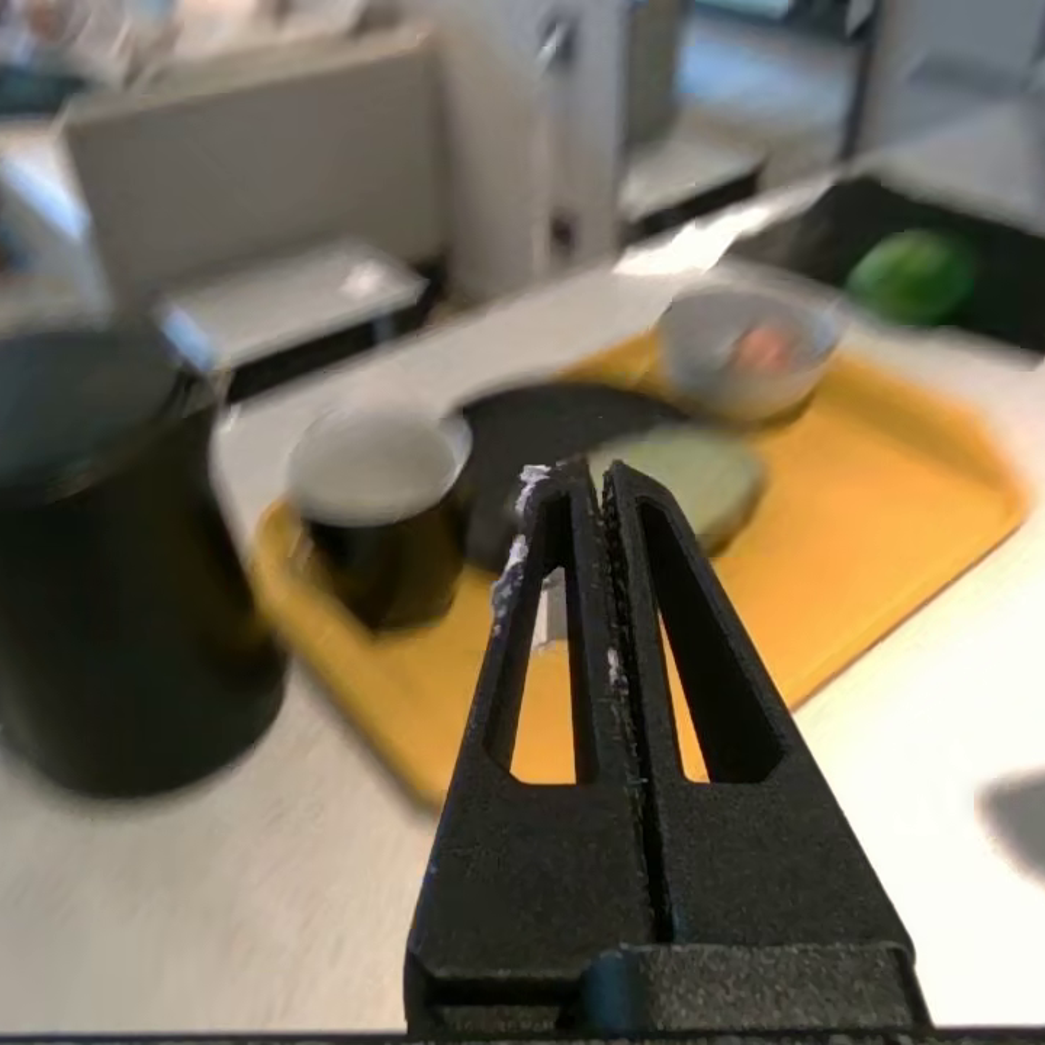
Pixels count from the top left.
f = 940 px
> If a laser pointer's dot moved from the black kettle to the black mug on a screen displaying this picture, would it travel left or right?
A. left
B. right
B
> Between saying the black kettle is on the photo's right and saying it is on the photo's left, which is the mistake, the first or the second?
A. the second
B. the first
B
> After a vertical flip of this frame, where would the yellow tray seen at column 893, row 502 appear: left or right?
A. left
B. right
B
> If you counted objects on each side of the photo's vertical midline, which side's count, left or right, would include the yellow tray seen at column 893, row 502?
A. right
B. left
A
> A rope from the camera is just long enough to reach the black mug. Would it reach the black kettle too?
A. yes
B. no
A
